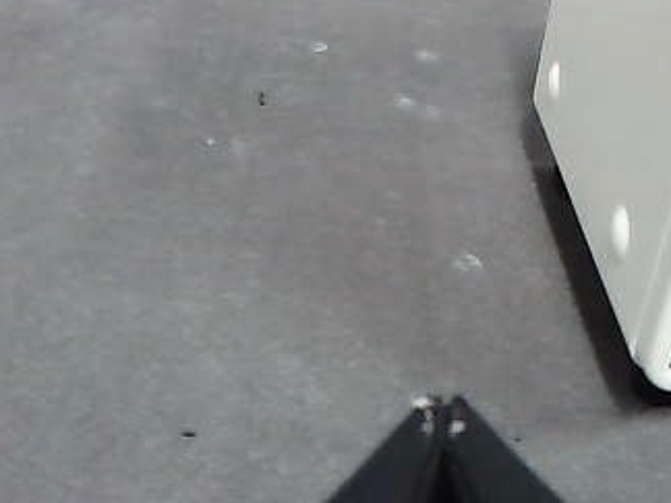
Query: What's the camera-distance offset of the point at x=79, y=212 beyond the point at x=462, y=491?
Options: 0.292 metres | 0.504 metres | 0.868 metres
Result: 0.292 metres
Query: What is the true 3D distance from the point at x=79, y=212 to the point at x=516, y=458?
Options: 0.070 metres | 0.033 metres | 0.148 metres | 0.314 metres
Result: 0.314 metres
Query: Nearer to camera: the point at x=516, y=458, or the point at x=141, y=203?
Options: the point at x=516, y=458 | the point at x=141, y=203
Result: the point at x=516, y=458
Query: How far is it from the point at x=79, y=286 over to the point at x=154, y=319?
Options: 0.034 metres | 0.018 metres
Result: 0.034 metres
